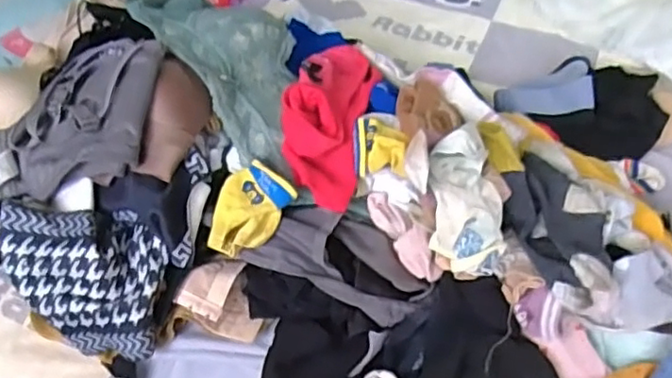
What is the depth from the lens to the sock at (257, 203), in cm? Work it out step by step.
Edge pixels: (271, 170), (219, 253)
Physical span parallel to the image plane ≈ 9.2 cm
Apparent span = sqrt((271 - 219)^2 + (253 - 170)^2) = 98 px
Focal length ≈ 630 px
Depth = focal length * physical span / apparent span = 630 * 9.2 / 98 = 59.1 cm
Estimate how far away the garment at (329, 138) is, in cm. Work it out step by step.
Edge pixels: (355, 47), (318, 206)
Physical span parallel to the image plane ≈ 17.2 cm
Apparent span = sqrt((355 - 318)^2 + (206 - 47)^2) = 163 px
Depth = focal length * physical span / apparent span = 630 * 17.2 / 163 = 66.5 cm
